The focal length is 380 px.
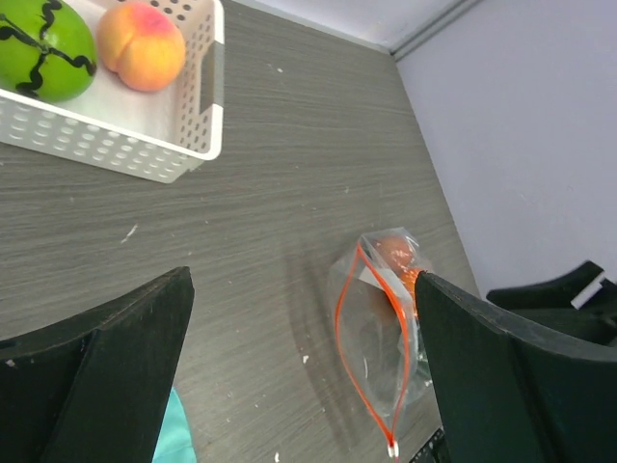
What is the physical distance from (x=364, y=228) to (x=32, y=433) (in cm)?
55.8

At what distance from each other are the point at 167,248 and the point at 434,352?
0.313 meters

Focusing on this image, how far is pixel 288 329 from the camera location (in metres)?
0.447

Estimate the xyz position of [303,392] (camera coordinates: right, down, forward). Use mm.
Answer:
(-6, 183, 434)

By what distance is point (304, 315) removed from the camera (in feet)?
1.533

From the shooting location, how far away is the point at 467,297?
0.364 feet

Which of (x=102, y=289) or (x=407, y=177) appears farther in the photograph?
(x=407, y=177)

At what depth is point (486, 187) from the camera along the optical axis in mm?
824

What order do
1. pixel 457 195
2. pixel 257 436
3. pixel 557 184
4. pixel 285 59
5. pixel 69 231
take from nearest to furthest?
pixel 69 231 < pixel 257 436 < pixel 285 59 < pixel 557 184 < pixel 457 195

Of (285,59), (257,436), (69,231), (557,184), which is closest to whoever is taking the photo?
(69,231)

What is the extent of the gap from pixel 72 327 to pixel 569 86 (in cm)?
86.7

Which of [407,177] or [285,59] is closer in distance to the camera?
[285,59]

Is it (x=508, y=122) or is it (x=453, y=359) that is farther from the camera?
(x=508, y=122)

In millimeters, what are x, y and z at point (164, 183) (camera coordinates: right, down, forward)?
(-151, -52, 396)

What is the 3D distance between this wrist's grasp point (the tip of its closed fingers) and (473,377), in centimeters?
7.2

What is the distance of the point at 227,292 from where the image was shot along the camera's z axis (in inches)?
16.00

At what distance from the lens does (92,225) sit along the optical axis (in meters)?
0.337

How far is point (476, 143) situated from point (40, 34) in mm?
790

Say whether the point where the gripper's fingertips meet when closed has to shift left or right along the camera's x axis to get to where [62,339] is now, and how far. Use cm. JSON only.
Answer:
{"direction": "left", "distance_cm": 4.9}

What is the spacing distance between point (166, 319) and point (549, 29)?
2.861 feet

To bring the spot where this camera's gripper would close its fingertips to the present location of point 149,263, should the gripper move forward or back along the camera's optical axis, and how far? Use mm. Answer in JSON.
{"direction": "forward", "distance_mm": 212}

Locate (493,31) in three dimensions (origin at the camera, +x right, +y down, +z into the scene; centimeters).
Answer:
(37.9, -41.5, 76.9)

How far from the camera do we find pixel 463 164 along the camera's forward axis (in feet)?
2.789

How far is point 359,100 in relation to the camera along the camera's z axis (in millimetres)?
710

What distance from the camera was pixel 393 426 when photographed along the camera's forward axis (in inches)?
16.90

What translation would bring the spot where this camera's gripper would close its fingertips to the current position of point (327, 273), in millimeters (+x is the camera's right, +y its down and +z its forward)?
(28, 38, 368)

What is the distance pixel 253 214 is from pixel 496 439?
1.309 feet
